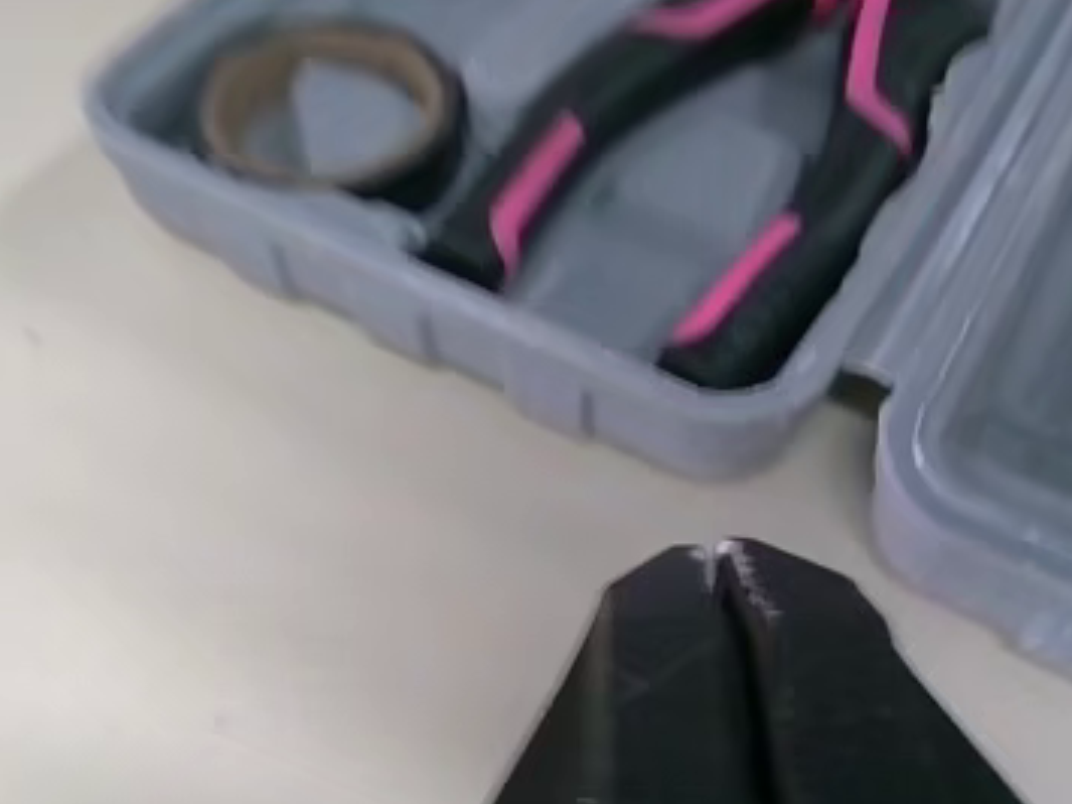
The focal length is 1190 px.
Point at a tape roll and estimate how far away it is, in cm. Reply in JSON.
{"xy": [249, 83], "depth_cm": 18.8}
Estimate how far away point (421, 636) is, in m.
0.147
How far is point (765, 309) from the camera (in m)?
0.165
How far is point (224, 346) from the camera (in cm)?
16.9
